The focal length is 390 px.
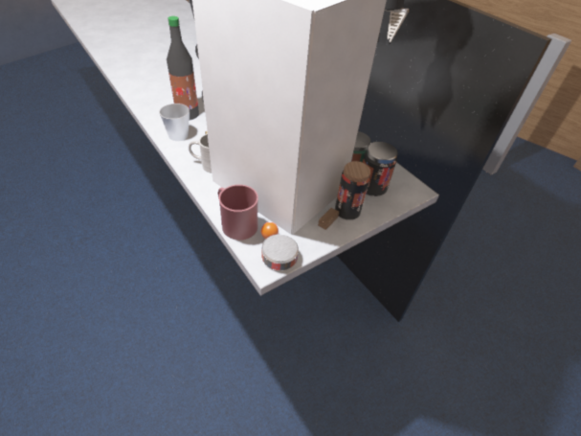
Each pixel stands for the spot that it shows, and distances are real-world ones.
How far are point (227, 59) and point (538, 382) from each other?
1.746 meters

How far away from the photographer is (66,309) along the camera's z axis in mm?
1711

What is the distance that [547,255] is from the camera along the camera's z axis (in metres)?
2.103

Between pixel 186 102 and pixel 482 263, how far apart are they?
1.680m

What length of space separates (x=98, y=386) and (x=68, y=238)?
83.0 cm

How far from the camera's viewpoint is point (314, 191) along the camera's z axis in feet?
3.033

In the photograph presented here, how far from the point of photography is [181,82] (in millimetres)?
1175

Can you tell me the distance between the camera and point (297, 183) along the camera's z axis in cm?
84.1

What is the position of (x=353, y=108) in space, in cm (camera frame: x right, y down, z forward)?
(14.0, -24.2, 86.1)

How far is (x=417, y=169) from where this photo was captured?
4.330 feet

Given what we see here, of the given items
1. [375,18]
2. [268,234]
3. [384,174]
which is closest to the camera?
[375,18]

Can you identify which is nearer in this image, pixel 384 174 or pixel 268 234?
pixel 268 234

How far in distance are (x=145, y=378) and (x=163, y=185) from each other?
1.143 metres

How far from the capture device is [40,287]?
1.779 metres

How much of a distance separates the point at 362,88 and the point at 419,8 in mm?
444

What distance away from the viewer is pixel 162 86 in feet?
4.622

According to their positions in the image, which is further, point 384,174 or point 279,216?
point 384,174

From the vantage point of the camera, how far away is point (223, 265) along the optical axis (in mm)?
1925

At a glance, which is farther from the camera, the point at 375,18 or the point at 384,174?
the point at 384,174

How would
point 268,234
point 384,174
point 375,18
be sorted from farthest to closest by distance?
point 384,174, point 268,234, point 375,18

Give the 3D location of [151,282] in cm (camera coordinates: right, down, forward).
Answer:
(-65.4, 30.2, 183.5)

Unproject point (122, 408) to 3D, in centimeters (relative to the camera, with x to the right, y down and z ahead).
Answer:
(-62.4, 71.0, 144.9)

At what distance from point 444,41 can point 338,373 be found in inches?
49.43
